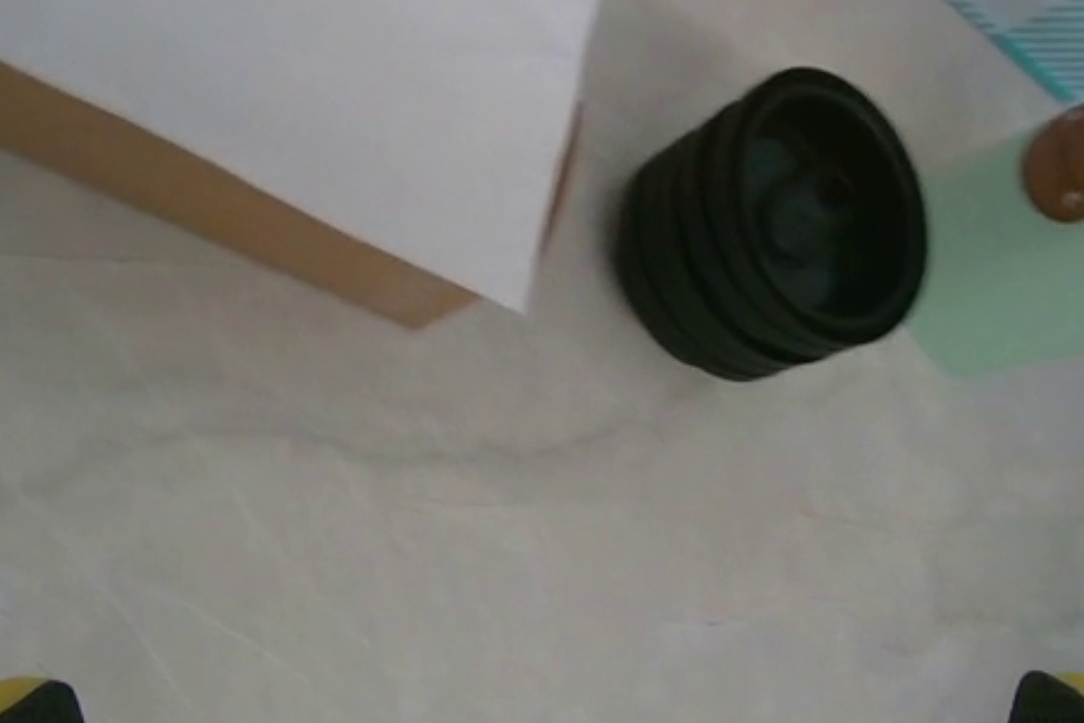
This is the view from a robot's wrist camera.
what depth is the black lids at
(Unit: mm) Format: JSON

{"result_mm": 305}

Let's figure out how wide the black lids is. (Unit: mm) Format: JSON

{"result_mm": 104}

